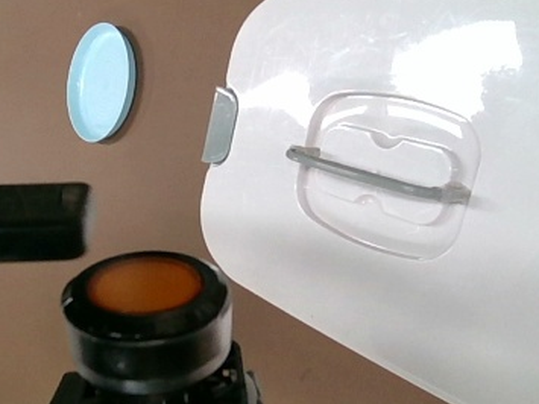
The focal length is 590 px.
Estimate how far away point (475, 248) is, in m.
0.33
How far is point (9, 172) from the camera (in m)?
1.22
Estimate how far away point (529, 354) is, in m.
0.31
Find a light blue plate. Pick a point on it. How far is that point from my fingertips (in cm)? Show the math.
Where the fingertips would meet: pixel (159, 401), depth ≈ 16.4 cm
Light blue plate: pixel (100, 82), depth ≈ 93.7 cm
Ahead = object depth - fingertip depth = 93.7 - 16.4 = 77.3 cm
Right of the fingertips ≈ -14.4 cm
Down from the fingertips ≈ -22.7 cm
Total distance = sqrt(ahead^2 + right^2 + down^2) = sqrt(77.3^2 + (-14.4)^2 + (-22.7)^2) = 81.8 cm
